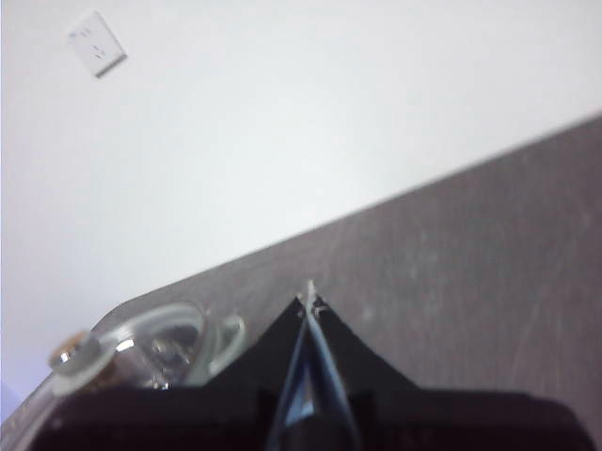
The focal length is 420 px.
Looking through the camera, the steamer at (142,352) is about 0.518 m away.
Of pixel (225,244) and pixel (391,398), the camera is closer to pixel (391,398).
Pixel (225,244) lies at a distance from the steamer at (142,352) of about 0.459 m.
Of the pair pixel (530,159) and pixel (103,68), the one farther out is pixel (103,68).
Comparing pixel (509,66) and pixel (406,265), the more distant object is pixel (509,66).
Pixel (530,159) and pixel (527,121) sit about 0.087 m from each other.
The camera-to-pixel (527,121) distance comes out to 0.718 m.
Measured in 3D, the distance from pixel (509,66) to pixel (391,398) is 0.755 m.
